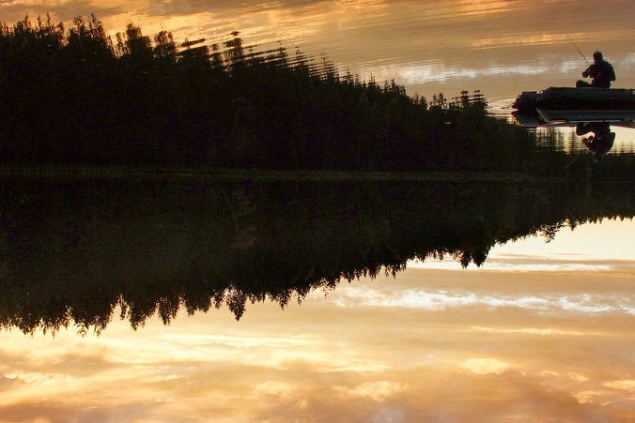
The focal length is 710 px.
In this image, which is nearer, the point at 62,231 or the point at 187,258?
the point at 187,258

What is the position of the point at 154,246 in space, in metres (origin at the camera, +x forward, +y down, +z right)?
(19.41, 0.96, -4.50)

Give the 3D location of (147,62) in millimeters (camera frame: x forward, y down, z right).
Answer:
(69669, -14713, -16825)

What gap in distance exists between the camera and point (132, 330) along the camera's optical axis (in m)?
9.84

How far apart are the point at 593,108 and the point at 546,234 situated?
7296 mm

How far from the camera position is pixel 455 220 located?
99.1ft

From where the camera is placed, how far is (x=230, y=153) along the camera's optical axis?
74596 millimetres

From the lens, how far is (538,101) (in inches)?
723

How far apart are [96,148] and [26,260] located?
5003cm

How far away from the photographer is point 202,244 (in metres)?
20.5

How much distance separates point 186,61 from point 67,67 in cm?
1615

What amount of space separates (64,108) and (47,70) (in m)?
3.49

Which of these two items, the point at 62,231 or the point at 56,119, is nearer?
the point at 62,231

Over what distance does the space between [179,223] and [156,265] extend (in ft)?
31.8

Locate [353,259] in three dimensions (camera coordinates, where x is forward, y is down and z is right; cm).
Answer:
(1794, 120, 89)

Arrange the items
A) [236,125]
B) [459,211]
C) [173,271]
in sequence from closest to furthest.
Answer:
1. [173,271]
2. [459,211]
3. [236,125]

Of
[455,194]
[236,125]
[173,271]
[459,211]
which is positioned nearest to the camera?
[173,271]

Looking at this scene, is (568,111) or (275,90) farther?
(275,90)

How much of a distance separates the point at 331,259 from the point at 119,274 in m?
5.54

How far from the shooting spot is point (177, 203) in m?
33.8

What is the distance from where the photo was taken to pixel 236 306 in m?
11.9

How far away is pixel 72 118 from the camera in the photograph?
2444 inches

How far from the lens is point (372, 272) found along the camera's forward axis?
612 inches
